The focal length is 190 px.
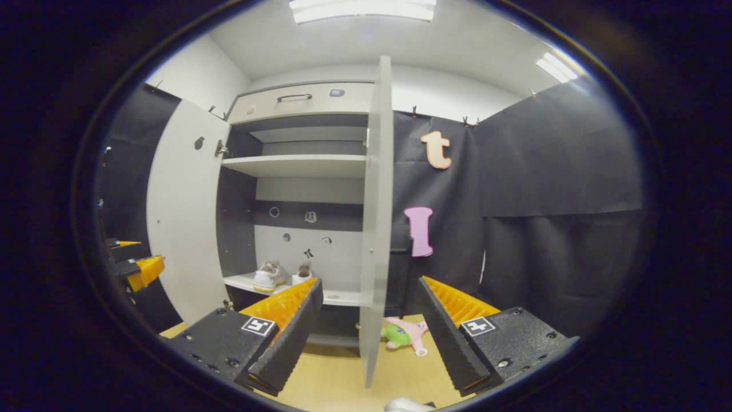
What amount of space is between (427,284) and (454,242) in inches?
39.80

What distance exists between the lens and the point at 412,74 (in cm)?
113.6

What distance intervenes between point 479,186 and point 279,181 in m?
1.144

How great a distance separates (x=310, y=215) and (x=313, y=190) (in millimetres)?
117

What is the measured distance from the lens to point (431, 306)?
0.339 ft

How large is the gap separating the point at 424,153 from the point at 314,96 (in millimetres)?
782

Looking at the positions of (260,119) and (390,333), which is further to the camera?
(390,333)

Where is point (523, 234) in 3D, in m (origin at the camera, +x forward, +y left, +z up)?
(0.707, -0.834, -0.147)

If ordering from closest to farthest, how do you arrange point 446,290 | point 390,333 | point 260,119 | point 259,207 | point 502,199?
point 446,290 < point 260,119 < point 390,333 < point 259,207 < point 502,199

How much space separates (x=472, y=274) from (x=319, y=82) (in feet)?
4.538

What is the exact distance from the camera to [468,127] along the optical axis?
1047mm

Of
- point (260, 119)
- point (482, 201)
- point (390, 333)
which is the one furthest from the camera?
point (482, 201)

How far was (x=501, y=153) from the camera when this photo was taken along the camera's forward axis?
82.5 cm

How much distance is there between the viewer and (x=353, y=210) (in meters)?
0.741

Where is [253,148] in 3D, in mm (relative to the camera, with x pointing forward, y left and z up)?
(617, 478, 294)

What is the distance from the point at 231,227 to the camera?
1.770 ft

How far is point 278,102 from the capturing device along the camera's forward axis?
43.6cm

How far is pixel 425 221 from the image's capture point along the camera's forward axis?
39.66 inches

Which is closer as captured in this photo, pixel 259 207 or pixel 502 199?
pixel 259 207

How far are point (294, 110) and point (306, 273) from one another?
1.909 feet

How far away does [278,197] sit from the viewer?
728mm

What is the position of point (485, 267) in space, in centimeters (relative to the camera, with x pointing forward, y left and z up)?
(95.2, -76.4, -41.6)

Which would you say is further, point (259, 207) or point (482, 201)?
point (482, 201)
